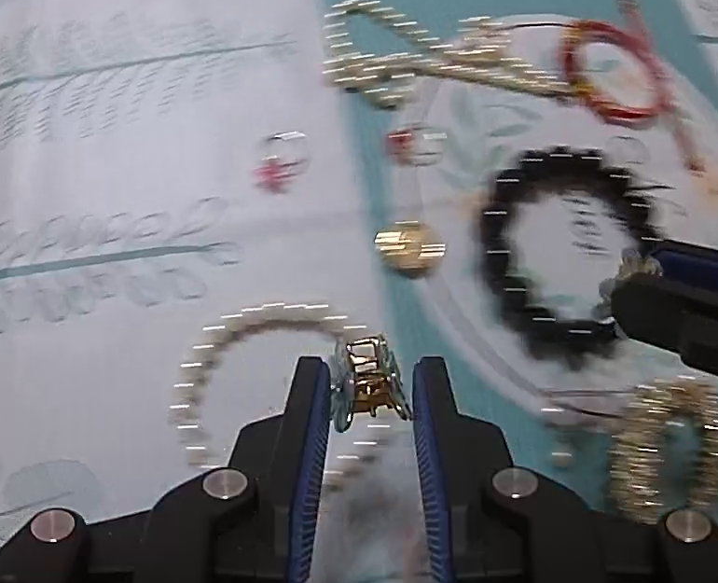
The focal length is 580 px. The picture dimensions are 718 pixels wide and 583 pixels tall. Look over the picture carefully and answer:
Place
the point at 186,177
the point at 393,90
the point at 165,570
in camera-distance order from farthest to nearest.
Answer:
the point at 393,90, the point at 186,177, the point at 165,570

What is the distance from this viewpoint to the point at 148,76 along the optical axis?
0.706 ft

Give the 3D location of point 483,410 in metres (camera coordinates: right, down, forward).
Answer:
(0.045, 0.045, 0.206)

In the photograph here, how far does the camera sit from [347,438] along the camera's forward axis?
0.195 meters

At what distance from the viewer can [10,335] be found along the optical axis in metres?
0.182

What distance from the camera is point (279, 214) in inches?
8.30

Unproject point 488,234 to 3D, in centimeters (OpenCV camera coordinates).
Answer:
(4.9, -2.1, 21.3)

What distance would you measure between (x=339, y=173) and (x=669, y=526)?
17.8 cm

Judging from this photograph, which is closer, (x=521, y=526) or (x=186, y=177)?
(x=521, y=526)

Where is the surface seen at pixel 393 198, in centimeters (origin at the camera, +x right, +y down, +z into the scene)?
(1.4, -3.6, 22.0)

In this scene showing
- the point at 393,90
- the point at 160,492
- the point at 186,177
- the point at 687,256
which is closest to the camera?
the point at 687,256

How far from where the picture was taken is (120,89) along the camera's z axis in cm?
21.2

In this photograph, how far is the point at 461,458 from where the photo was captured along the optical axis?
0.091m

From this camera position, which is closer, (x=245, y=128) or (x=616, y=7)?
(x=245, y=128)

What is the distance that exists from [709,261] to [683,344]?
2.9 centimetres

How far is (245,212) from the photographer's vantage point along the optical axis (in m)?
0.209

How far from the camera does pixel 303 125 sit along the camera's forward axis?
221 mm

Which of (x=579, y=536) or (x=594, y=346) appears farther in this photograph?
(x=594, y=346)

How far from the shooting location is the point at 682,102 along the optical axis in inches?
10.42

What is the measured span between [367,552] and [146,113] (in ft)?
0.609

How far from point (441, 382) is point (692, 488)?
174mm

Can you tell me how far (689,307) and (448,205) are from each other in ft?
0.382

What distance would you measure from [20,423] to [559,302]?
0.210 meters
